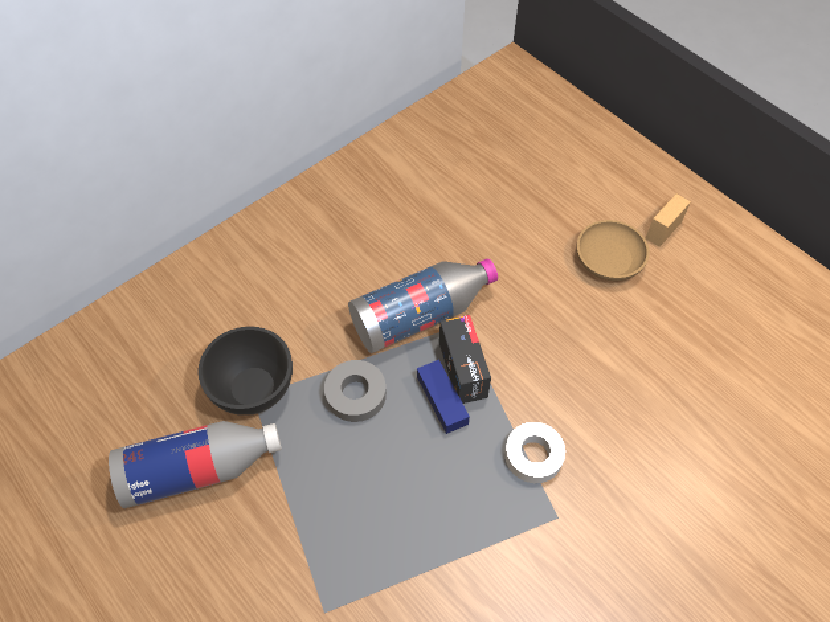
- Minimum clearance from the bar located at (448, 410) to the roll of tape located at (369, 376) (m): 0.039
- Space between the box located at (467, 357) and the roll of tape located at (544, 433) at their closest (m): 0.053
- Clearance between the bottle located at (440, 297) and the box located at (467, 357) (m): 0.012
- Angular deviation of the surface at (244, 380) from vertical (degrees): 89
